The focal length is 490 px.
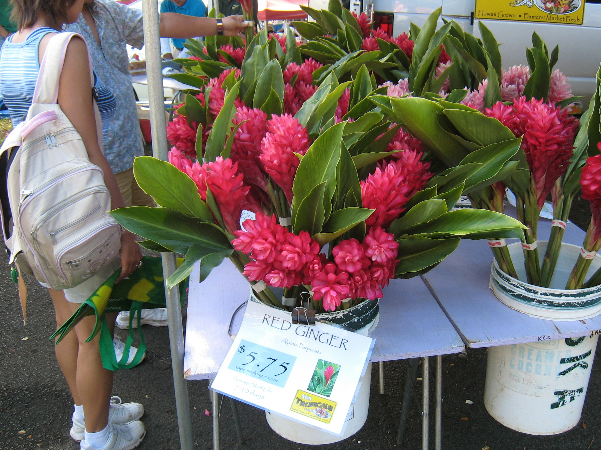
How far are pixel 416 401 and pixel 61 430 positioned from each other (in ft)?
4.70

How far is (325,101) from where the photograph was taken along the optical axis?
1.02 meters

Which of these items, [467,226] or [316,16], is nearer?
[467,226]

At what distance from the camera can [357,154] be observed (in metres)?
1.00

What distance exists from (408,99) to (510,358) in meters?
0.75

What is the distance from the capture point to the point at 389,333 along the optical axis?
113 centimetres

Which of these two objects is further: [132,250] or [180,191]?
[132,250]

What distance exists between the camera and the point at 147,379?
2.28 meters

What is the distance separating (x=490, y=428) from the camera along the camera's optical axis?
1.88 metres

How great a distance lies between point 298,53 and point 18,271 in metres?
1.22

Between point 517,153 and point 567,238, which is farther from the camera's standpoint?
point 567,238

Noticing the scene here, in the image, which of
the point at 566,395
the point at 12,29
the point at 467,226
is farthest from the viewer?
the point at 12,29

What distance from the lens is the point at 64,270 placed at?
1337 mm

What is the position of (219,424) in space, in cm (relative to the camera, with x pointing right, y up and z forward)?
(-22, -55, 138)

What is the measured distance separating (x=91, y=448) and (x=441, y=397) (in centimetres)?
121

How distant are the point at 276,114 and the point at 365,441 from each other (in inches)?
52.8

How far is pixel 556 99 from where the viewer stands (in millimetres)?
1164

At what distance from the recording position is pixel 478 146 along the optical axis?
95cm

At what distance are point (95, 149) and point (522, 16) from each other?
3756 millimetres

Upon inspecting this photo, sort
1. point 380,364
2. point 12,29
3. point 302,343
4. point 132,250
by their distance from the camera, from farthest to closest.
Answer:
point 12,29 > point 380,364 > point 132,250 > point 302,343

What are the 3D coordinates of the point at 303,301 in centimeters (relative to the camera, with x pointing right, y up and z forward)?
(1, -16, 101)

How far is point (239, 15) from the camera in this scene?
2217mm

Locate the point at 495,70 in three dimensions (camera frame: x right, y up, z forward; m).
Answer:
(0.47, 0.37, 1.16)
